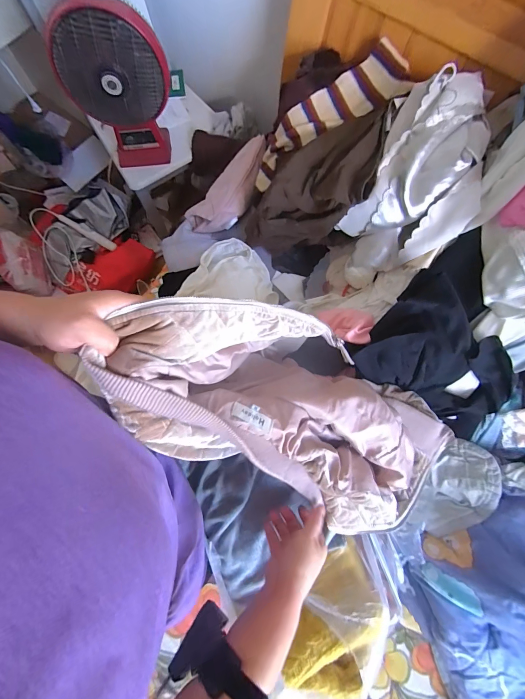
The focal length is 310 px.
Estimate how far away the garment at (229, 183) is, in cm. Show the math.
Endpoints: (265, 139), (190, 226)
True size ~ 33.4 cm
Size in pixels = sqrt((265 - 190)**2 + (226 - 139)**2) = 115 px
Depth = focal length * true size / size in pixels = 310 * 33.4 / 115 = 90.0 cm
